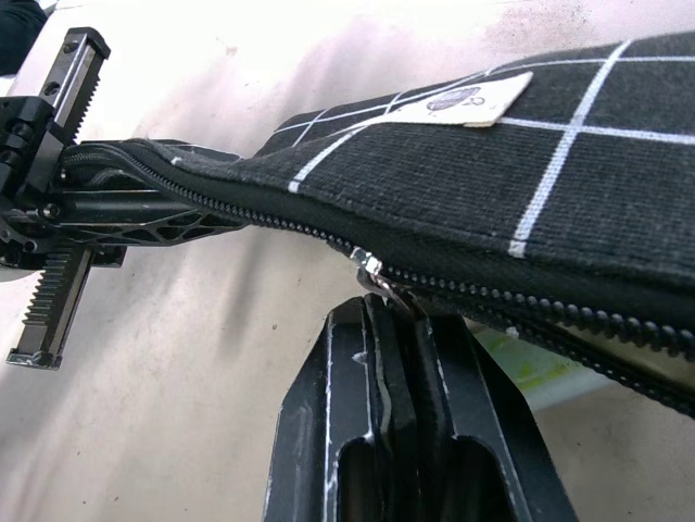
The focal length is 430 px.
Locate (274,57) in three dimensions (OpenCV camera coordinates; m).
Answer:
(-0.037, -0.111, 0.232)

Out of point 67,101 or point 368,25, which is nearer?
point 67,101

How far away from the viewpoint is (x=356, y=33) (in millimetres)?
208

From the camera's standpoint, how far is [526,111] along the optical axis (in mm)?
73

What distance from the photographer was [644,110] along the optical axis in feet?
0.215

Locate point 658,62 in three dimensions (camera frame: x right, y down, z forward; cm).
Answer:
(5.4, -3.4, 7.2)

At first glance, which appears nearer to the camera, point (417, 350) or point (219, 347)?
point (417, 350)

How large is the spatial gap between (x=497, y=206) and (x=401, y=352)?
2.8cm

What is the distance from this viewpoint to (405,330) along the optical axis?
0.252 feet

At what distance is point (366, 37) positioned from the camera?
204 millimetres

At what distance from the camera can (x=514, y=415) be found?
62 mm

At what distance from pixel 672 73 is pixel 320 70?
168 millimetres

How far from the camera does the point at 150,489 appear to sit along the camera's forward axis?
0.175m

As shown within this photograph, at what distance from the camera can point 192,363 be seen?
184mm

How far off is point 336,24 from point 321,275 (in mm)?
137

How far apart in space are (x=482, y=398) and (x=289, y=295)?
0.371 ft

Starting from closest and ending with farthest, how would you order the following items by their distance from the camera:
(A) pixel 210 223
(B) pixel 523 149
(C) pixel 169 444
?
(B) pixel 523 149 → (A) pixel 210 223 → (C) pixel 169 444

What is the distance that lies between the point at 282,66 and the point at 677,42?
0.615 feet

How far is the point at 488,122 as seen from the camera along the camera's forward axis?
0.073 meters

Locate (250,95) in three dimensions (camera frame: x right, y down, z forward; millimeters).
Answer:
(-49, -90, 231)

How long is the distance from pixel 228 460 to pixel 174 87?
0.223 meters

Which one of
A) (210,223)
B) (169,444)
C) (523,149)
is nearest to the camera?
(523,149)

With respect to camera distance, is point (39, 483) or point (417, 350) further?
point (39, 483)
